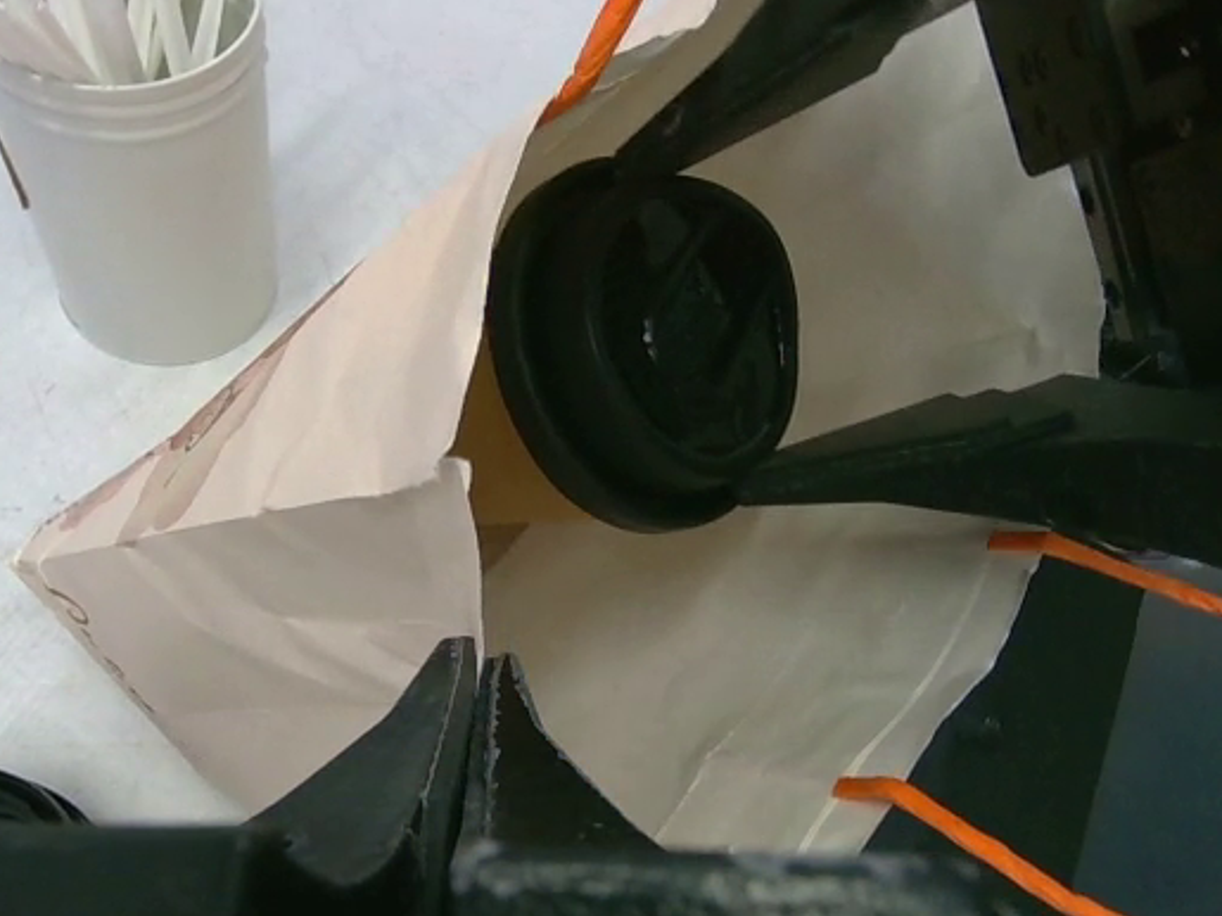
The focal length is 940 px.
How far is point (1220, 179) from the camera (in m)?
0.138
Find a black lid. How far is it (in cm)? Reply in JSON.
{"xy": [644, 323], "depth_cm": 20.5}
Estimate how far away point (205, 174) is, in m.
0.361
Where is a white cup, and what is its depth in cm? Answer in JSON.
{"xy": [143, 176], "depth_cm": 35.0}
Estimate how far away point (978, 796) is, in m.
0.420
